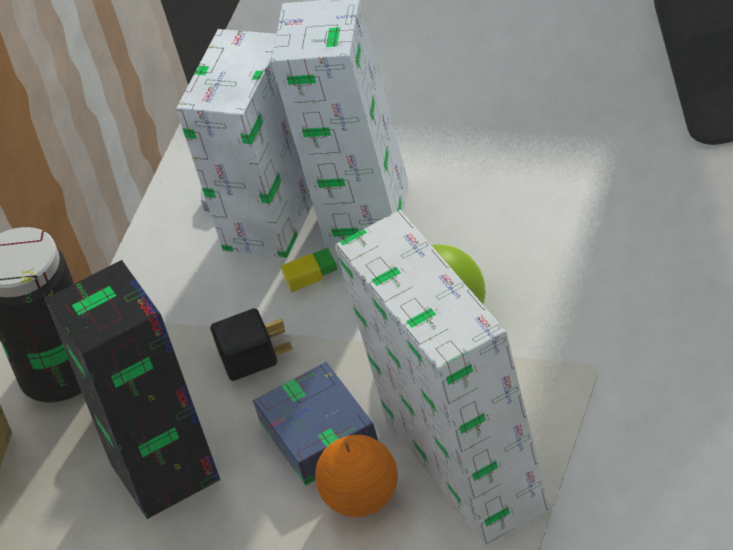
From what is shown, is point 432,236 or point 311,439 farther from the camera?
point 432,236

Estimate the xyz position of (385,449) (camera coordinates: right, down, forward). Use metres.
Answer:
(0.015, 0.137, 2.354)

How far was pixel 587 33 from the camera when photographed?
272.1cm

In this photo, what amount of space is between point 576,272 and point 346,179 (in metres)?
0.209

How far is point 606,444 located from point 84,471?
0.430 meters

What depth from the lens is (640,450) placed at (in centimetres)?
236.5

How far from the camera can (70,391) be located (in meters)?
2.514

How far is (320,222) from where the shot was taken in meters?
2.574

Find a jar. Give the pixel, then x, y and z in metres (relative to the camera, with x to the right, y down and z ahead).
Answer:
(31, 315), at (-0.272, 0.033, 2.446)

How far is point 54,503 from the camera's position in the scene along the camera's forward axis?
2.447m

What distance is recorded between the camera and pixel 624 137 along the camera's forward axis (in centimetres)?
261.6

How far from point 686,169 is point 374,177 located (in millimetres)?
272

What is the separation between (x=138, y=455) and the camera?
7.767ft

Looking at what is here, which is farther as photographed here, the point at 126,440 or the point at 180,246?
the point at 180,246

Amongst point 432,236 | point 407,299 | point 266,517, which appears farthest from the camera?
point 432,236

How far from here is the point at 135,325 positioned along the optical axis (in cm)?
228.6

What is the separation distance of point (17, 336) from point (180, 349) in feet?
0.491

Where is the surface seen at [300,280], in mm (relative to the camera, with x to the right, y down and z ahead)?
(-56, 4, 2555)
